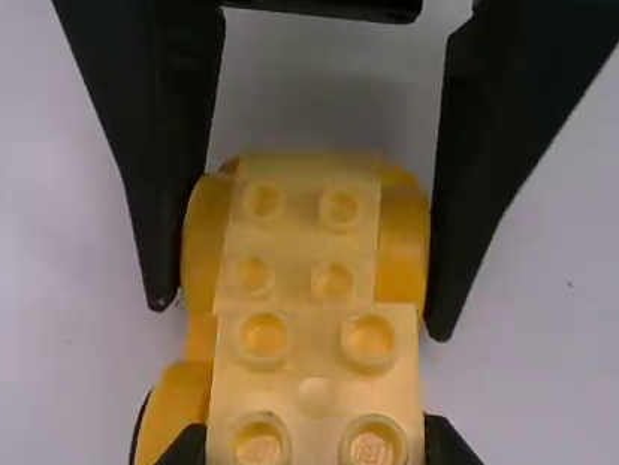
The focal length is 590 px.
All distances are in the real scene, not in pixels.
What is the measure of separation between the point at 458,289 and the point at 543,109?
4.1 cm

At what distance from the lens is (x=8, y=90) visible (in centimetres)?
18.8

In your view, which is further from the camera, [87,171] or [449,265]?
[87,171]

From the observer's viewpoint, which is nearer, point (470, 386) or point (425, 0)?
point (470, 386)

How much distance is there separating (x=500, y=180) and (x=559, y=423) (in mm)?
74

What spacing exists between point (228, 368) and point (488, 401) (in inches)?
3.37

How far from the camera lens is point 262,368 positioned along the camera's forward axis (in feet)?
0.288

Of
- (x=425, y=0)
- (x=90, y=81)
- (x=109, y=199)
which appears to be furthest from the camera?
(x=425, y=0)

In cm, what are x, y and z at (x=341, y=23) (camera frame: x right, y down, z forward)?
(1.1, -7.1, 19.9)

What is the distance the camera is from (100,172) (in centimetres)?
17.5

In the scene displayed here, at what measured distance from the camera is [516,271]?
6.38 inches

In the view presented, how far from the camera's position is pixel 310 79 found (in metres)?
0.189

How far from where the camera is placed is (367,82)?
0.189 m

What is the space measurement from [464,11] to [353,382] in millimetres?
157

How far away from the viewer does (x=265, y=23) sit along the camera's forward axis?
0.652ft

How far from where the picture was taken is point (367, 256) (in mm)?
106

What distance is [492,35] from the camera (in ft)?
0.350

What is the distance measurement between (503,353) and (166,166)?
0.098 metres

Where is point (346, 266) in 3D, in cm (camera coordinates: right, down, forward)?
(0.6, 0.6, 10.3)

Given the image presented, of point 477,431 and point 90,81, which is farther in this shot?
point 477,431

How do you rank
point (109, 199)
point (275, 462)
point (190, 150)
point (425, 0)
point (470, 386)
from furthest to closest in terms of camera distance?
point (425, 0), point (109, 199), point (470, 386), point (190, 150), point (275, 462)

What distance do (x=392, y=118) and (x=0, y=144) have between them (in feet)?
0.398

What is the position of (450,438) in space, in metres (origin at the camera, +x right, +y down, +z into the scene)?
(0.020, 0.030, 0.083)
